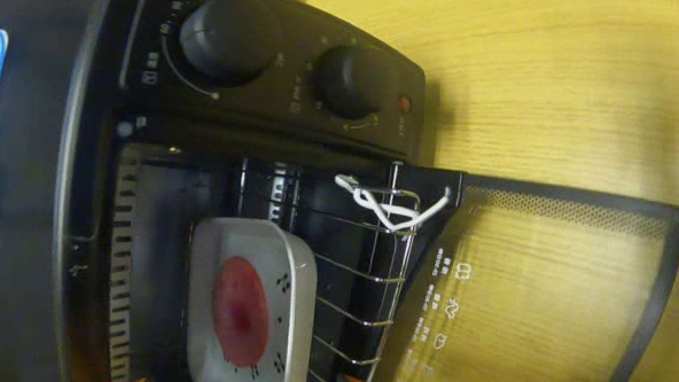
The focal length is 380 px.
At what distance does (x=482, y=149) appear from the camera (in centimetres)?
19.2

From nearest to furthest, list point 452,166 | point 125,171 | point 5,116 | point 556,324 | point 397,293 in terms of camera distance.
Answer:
point 125,171 < point 556,324 < point 397,293 < point 452,166 < point 5,116

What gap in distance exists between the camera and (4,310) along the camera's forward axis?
400mm

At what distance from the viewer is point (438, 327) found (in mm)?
181

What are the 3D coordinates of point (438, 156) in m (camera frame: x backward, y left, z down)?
(-0.212, -0.058, -0.024)

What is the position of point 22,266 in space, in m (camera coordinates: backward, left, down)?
(-0.426, 0.494, 0.123)

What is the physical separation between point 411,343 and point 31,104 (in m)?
0.614

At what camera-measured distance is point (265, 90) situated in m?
0.128

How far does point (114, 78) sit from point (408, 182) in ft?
0.441

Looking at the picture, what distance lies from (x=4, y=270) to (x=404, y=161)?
615 mm

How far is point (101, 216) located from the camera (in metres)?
0.099

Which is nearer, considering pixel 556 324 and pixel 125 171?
pixel 125 171

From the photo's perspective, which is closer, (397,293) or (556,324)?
(556,324)

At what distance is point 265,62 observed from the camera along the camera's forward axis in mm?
117

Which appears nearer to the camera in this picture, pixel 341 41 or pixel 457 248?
pixel 341 41

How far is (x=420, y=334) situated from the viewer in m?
0.187

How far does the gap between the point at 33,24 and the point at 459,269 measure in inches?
26.98

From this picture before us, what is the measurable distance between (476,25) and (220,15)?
0.159 meters

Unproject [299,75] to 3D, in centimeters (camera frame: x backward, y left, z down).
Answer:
(-13.7, 1.3, -5.1)

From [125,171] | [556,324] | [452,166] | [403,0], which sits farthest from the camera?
[403,0]

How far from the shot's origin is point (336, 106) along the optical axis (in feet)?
0.484

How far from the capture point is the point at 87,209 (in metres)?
0.095

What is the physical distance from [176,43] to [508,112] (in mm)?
159
